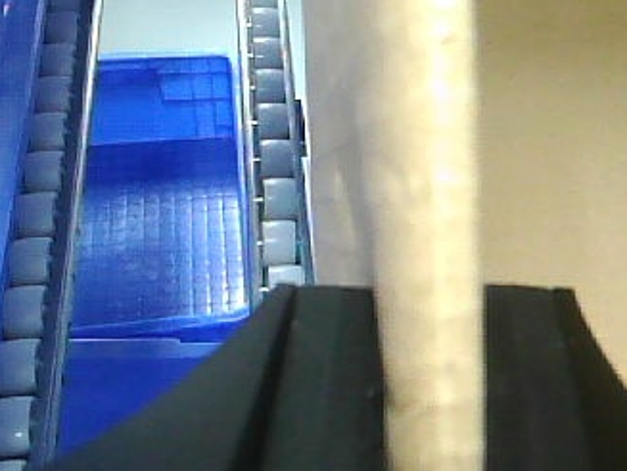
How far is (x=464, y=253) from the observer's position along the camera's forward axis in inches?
3.86

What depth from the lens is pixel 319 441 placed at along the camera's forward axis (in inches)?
3.62

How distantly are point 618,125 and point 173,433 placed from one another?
0.886 ft

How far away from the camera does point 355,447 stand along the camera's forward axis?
91mm

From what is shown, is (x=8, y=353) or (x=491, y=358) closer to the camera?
(x=491, y=358)

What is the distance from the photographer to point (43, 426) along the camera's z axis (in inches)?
20.85

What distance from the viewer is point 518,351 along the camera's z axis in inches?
4.03

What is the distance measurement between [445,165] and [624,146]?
0.822 ft

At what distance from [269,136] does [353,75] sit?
591 millimetres

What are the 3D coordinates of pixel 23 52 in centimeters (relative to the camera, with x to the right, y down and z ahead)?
(-14.6, -9.4, 49.5)

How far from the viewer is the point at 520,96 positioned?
32.0cm

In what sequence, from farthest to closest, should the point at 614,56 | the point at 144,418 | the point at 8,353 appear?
the point at 8,353
the point at 614,56
the point at 144,418

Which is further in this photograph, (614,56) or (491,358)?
(614,56)

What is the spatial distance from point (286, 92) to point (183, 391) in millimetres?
655

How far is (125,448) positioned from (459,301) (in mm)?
35

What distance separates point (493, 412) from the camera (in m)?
0.09

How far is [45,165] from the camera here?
623 mm

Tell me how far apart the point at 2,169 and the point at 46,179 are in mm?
163

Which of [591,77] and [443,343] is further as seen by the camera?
[591,77]

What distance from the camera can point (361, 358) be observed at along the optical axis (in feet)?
0.34

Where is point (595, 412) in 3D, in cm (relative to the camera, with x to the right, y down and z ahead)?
(2.8, 1.7, 9.4)

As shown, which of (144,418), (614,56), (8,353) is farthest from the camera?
(8,353)

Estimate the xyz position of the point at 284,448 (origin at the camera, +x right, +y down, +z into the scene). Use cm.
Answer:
(-0.3, 2.0, 9.2)
